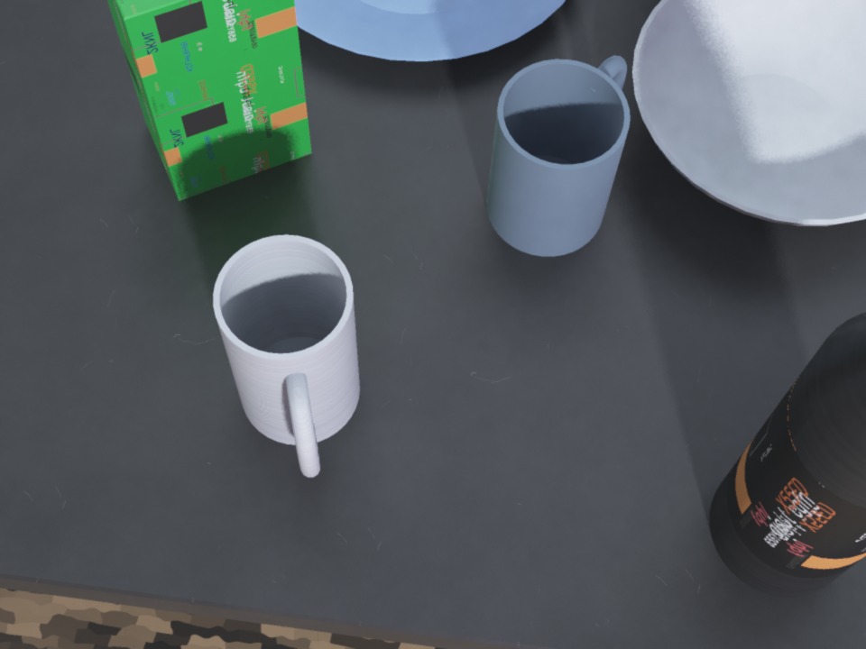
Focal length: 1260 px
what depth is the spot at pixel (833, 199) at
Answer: In camera coordinates, the spot at pixel (833, 199) has a depth of 747 mm.
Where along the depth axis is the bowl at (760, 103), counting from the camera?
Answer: The camera is separated from the bowl at (760, 103) by 785 mm.
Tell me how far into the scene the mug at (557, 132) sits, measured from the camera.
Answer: The mug at (557, 132) has a depth from the camera of 741 mm.
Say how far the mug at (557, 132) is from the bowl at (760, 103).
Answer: Between the mug at (557, 132) and the bowl at (760, 103), the distance is 140 mm.
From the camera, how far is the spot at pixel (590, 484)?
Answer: From the lens, the spot at pixel (590, 484) is about 680 mm away.
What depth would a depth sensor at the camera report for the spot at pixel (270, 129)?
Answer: The spot at pixel (270, 129) lies at roughly 725 mm from the camera.
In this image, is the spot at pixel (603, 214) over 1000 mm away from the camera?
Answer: no
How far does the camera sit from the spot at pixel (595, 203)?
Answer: From the viewpoint of this photo, the spot at pixel (595, 203) is 700 mm away.
